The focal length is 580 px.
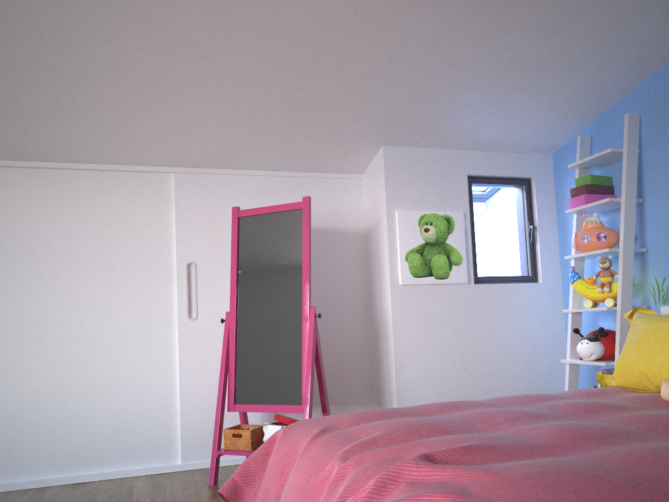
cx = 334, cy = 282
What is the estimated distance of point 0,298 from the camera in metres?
3.11

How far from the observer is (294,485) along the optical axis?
5.58ft

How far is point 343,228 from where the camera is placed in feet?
12.2

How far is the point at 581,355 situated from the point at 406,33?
1855 millimetres

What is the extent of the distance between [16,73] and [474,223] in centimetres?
260

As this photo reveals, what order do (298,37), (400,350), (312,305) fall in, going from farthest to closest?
(312,305) → (400,350) → (298,37)

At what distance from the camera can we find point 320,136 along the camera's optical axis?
10.8 ft

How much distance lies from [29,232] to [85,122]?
73cm

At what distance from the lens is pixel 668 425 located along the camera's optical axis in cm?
160

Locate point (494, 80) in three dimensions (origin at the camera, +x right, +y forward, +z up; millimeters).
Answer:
(820, 2957, 1033)

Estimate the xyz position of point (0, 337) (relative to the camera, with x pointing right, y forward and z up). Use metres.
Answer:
(-1.79, 3.10, -0.29)

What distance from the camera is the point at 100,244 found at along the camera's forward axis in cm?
329

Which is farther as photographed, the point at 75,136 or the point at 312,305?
the point at 312,305

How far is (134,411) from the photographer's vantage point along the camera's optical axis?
10.7ft

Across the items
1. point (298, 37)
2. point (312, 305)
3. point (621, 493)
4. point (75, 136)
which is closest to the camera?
point (621, 493)

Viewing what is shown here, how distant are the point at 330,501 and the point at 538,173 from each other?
2976mm

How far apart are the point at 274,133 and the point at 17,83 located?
4.07 ft

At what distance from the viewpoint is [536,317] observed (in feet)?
12.1

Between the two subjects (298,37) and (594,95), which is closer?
(298,37)

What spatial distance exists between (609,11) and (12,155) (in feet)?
9.98

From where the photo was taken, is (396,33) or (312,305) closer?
(396,33)

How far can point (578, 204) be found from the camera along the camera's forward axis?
3.29m

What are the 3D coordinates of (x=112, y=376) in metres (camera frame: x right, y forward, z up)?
(-1.25, 3.25, -0.53)
